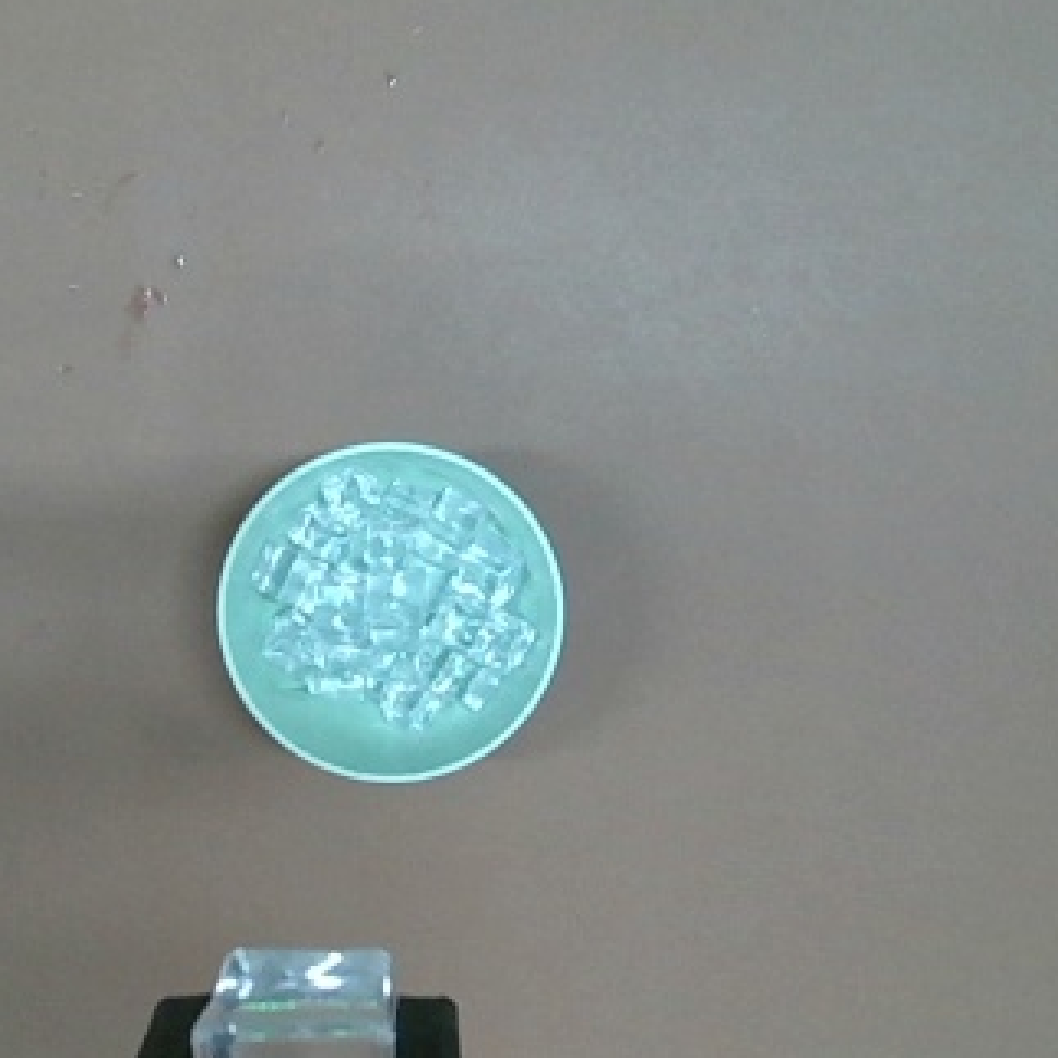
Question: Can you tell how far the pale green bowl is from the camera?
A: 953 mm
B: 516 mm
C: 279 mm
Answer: B

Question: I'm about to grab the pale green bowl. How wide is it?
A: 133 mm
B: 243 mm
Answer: A

